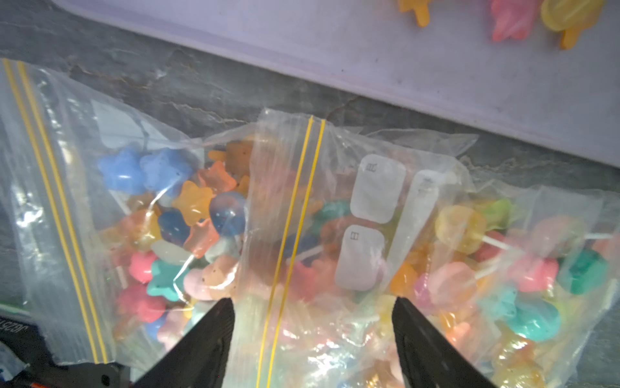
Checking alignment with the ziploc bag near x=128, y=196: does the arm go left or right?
Left.

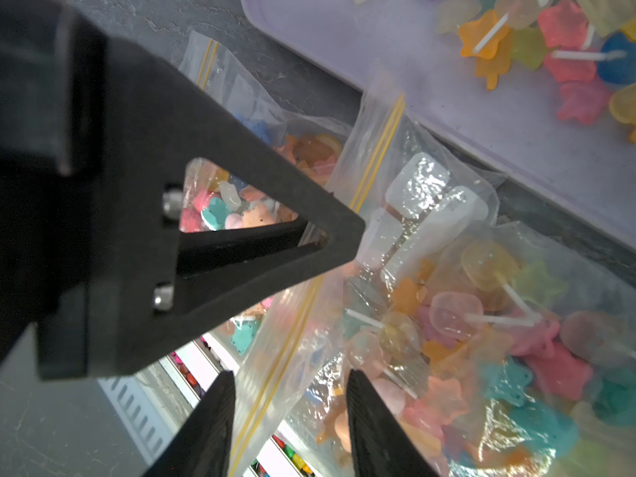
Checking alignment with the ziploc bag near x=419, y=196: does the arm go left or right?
Right.

